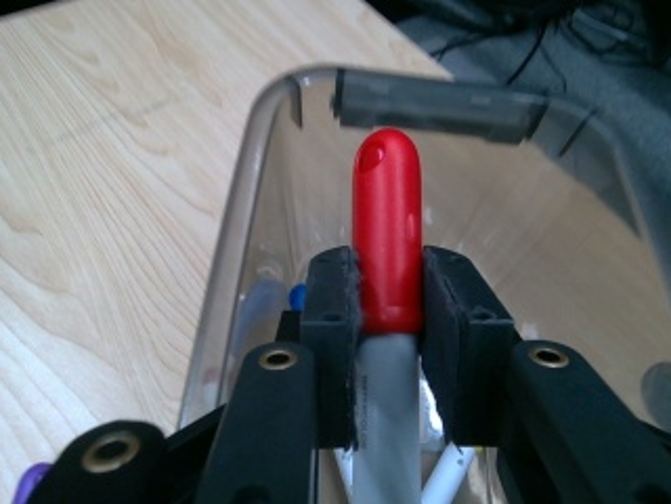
The depth of pixel 437,274 is 9 centimeters.
From where the picture was taken, pixel 24,40 is about 38 centimeters away.
The photo places the red-capped marker located at 386,238 at a depth of 10 centimeters.
